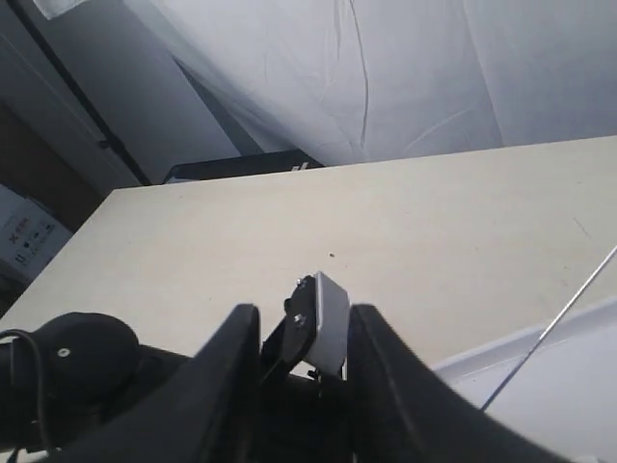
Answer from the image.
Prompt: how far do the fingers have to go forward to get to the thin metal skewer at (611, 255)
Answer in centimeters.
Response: 30.1 centimeters ahead.

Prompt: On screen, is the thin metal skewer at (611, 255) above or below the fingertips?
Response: In the picture, the thin metal skewer at (611, 255) is above the fingertips.

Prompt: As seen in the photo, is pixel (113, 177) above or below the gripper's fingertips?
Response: In the photo, pixel (113, 177) is above the gripper's fingertips.

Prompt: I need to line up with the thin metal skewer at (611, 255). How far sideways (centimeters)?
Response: 28.9 centimeters to the right, roughly.

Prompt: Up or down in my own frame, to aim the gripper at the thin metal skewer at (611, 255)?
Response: The gripper should go down.

